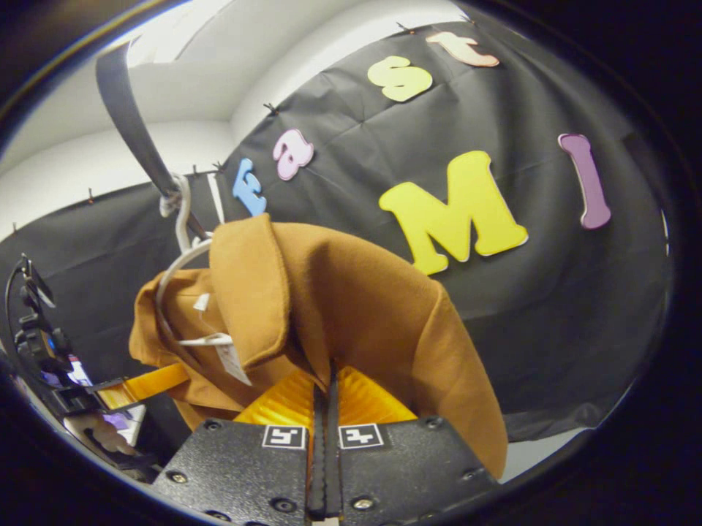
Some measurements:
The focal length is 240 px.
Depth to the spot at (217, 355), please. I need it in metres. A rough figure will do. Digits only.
0.19
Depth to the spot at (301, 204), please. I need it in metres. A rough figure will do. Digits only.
0.80
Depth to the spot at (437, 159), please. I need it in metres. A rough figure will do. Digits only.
0.55
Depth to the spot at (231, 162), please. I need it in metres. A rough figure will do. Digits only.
1.00
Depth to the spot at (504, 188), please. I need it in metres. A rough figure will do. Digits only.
0.47
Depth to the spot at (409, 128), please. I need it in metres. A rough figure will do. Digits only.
0.57
